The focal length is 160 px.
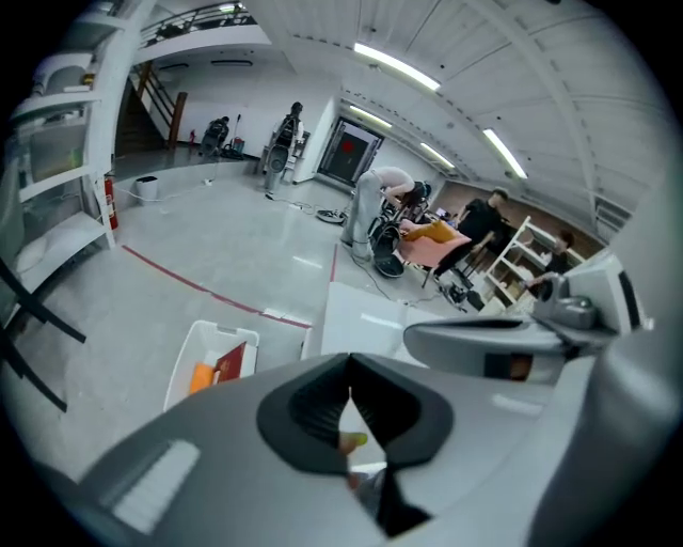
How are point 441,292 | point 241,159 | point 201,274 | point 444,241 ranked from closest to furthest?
point 201,274 → point 444,241 → point 441,292 → point 241,159

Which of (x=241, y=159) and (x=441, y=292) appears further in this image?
(x=241, y=159)

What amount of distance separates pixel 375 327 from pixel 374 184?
1.462 meters

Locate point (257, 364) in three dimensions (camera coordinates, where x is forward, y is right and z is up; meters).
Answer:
(0.620, -0.406, -0.422)

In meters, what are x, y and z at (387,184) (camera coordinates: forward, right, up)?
(1.535, 0.431, 0.923)

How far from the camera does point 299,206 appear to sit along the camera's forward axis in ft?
8.022

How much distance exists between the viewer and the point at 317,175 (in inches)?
215.89

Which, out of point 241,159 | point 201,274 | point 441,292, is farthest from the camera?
point 241,159

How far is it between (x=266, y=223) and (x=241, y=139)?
3413 mm

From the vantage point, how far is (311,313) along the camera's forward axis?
3.239 ft

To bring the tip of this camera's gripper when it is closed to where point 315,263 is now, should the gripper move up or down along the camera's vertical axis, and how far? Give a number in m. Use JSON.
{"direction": "up", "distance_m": 0.135}

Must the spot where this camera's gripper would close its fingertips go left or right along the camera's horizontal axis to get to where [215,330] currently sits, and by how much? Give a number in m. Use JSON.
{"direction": "left", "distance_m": 0.500}

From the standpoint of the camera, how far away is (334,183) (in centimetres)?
563.5

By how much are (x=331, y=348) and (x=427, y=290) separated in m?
2.011

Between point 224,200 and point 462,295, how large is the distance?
360.4 cm

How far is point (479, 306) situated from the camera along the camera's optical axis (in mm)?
2436

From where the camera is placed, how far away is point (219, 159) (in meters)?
2.100

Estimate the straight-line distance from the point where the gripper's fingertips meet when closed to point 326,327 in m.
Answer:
0.353

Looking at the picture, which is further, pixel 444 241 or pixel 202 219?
pixel 444 241

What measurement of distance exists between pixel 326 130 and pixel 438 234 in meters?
4.570

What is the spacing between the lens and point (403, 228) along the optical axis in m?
2.013

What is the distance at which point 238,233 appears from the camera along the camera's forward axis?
1272mm

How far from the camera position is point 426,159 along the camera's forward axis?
187.73 inches

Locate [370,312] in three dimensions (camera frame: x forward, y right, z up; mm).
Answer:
(569, 88, -145)

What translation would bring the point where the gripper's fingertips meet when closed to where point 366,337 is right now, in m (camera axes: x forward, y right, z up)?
(0.364, 0.053, -0.146)

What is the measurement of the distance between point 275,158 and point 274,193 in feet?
1.960

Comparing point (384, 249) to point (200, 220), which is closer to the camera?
point (200, 220)
